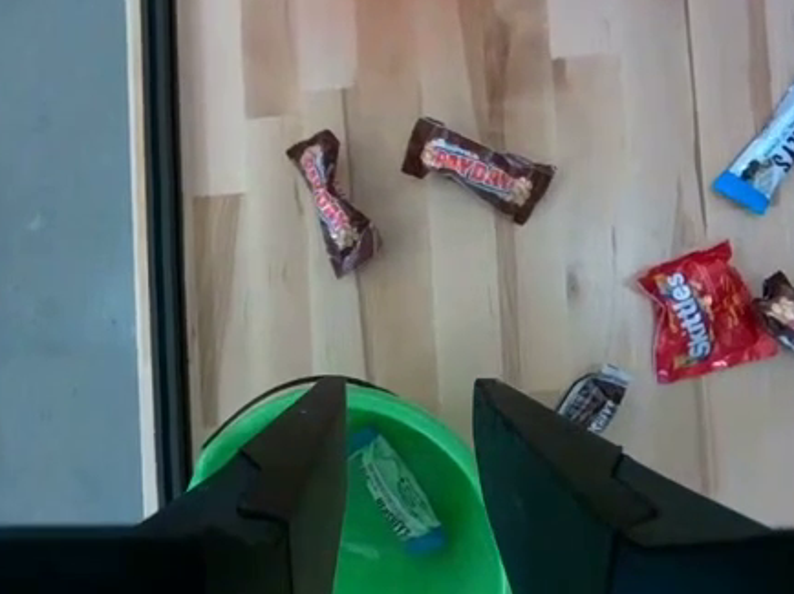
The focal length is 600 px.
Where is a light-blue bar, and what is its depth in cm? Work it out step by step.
Position in the image: (390, 487)
Endpoints: (360, 432), (432, 551)
Span in pixels = sqrt((432 - 360)^2 + (551 - 432)^2) = 139 px
Actual span ≈ 8.9 cm
Distance = focal length * actual span / span in pixels = 600 * 8.9 / 139 = 38.4 cm
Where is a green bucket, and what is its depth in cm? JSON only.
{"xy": [454, 578], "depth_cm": 35.2}
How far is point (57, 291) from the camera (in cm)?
141.3
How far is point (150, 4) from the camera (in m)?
0.442
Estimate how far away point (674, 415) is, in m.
0.376
